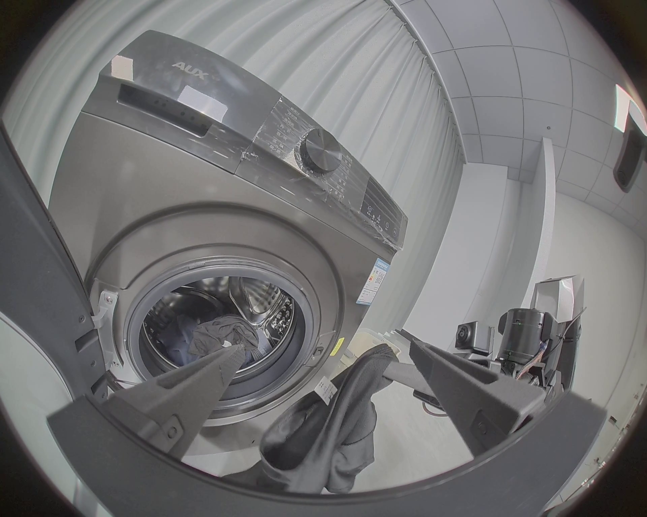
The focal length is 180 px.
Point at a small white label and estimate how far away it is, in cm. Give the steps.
Pixel: (374, 280)
Endpoints: (362, 304), (384, 261)
Apparent size = sqrt((384 - 362)^2 + (304 - 261)^2) = 48 px
Physical size ≈ 11.2 cm
Distance = focal length * physical size / apparent size = 180 * 11.2 / 48 = 42.0 cm
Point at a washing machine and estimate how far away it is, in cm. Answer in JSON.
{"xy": [201, 198], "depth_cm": 15.9}
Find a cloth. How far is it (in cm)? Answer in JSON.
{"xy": [210, 336], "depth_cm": 36.6}
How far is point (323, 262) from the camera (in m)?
0.29
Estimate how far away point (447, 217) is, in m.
2.14
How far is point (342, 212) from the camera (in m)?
0.27
